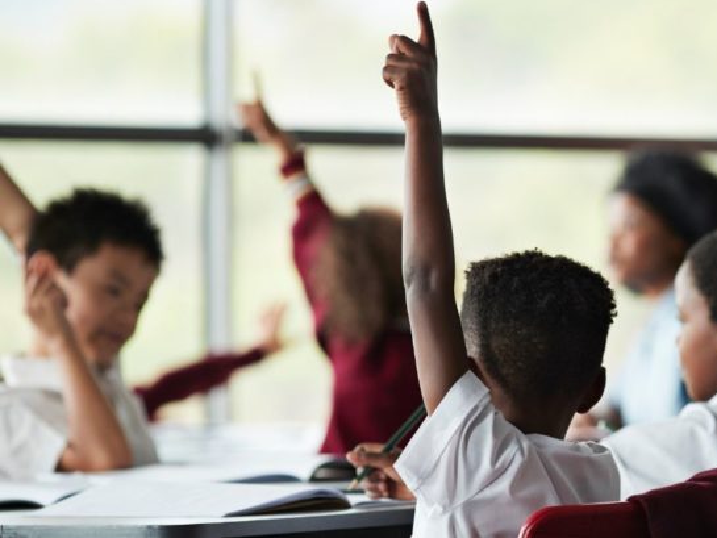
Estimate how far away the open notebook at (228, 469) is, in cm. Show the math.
Endpoints: (86, 475), (327, 475)
Actual size ≈ 33.3 cm
Apparent size = 327 − 86 = 241 px
Focal length ≈ 3070 px
Depth = focal length × actual size ÷ apparent size = 3070 × 33.3 ÷ 241 = 424.2 cm
